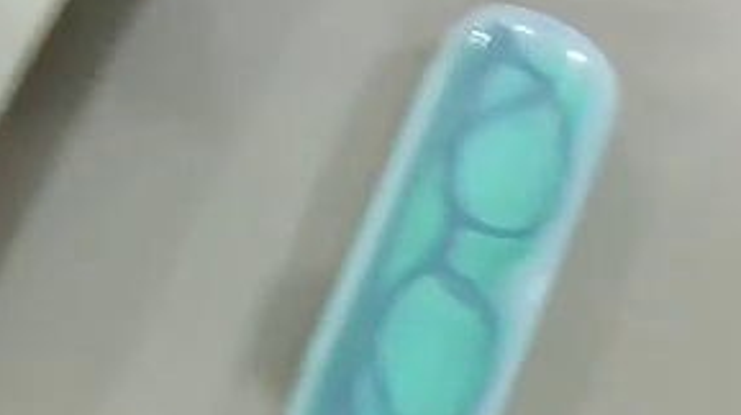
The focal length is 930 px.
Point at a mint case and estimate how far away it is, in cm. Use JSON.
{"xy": [460, 260], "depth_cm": 29.9}
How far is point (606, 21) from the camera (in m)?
0.313
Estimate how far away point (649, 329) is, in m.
0.316
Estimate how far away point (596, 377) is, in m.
0.312
